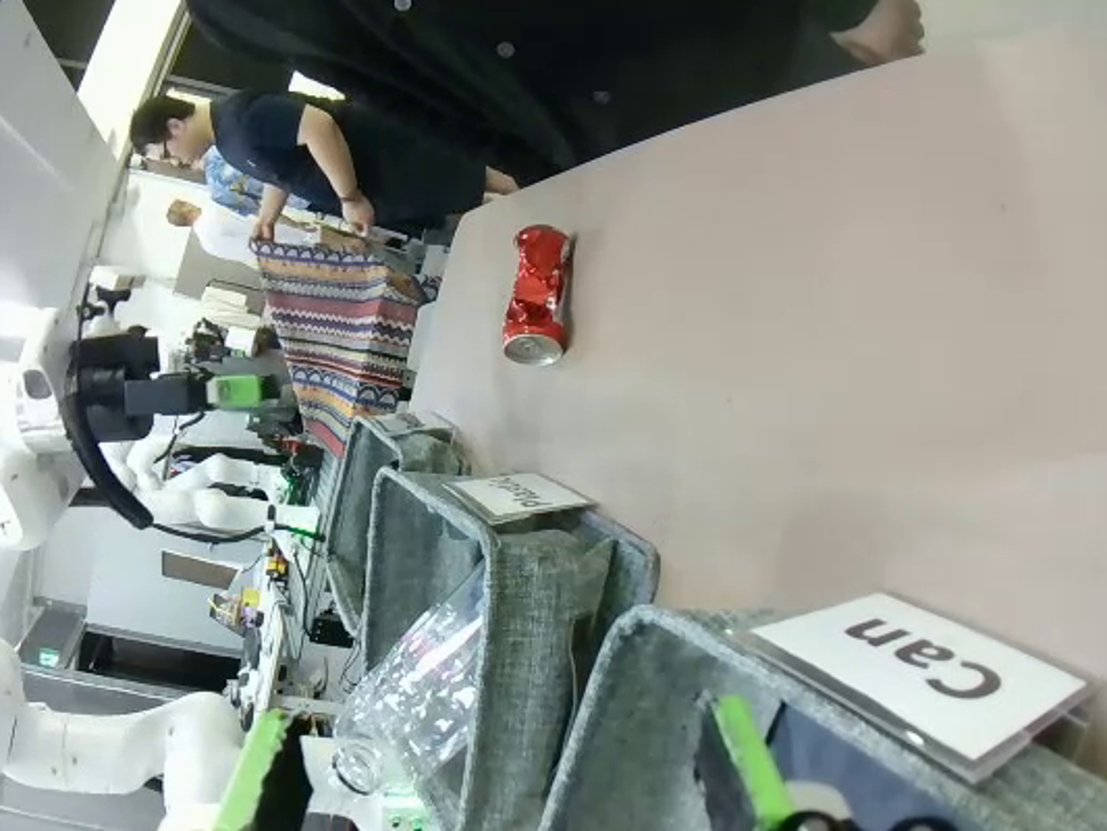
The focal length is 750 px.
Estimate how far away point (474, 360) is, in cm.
86.2
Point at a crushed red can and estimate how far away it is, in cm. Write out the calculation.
Position in the image: (534, 318)
Edges: (533, 364), (539, 225)
Size in pixels = √((539 − 533)² + (364 − 225)²) = 139 px
Real size ≈ 12.7 cm
Distance from the camera = focal length × real size / size in pixels = 750 × 12.7 / 139 = 68.5 cm
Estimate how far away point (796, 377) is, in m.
0.368
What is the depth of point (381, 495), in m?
0.675
